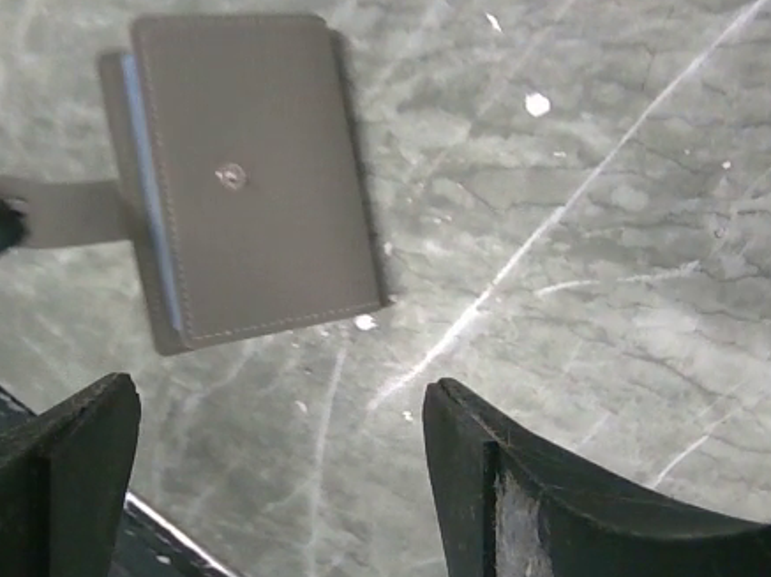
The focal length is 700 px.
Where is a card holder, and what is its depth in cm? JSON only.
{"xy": [244, 207], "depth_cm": 22.2}
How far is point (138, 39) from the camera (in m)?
0.212
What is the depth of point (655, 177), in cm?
19.7
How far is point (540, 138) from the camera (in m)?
0.213
